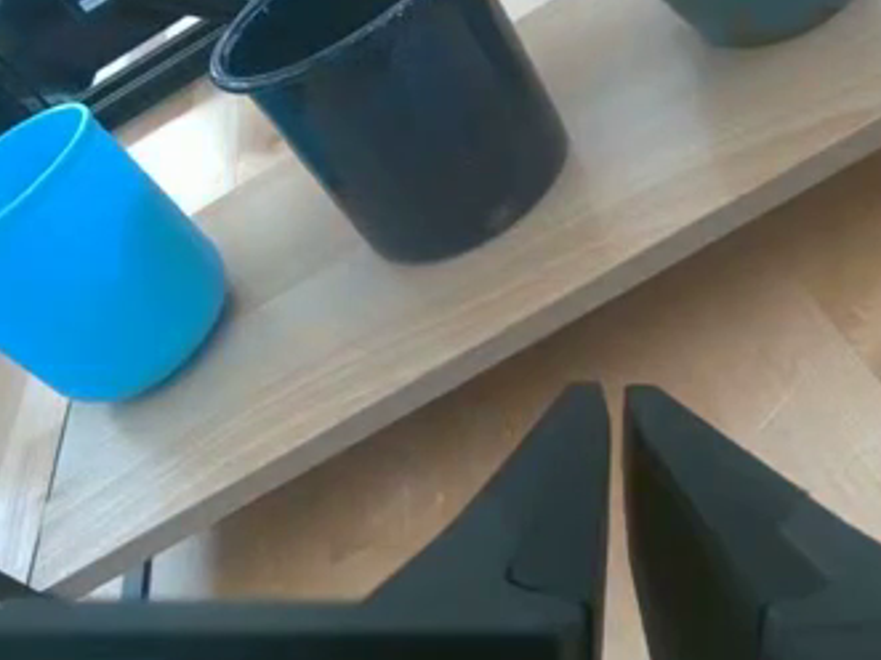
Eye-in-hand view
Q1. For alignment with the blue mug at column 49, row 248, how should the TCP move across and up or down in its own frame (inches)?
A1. Left by 6.7 in / down by 1.2 in

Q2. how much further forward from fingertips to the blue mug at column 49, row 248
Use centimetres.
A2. 17.2 cm

